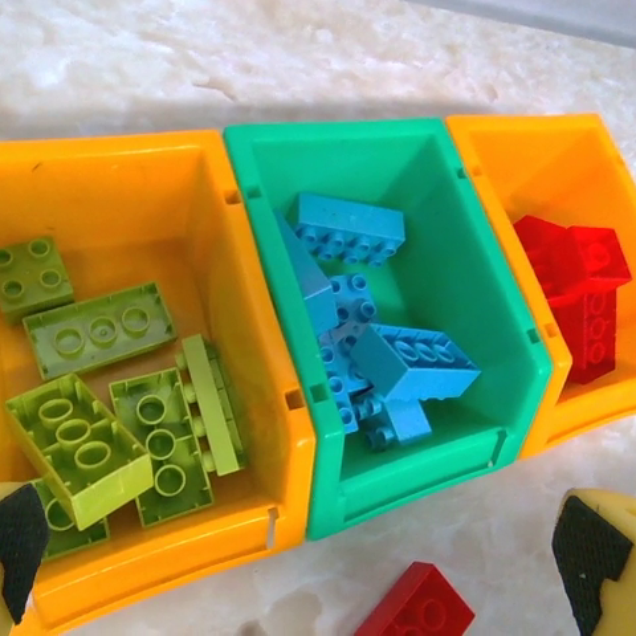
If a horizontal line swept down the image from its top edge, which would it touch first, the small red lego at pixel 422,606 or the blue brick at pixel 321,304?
the blue brick
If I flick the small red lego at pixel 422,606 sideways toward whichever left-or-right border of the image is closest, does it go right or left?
right
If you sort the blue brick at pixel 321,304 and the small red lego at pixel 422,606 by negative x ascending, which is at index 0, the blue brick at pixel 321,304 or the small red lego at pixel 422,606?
the small red lego
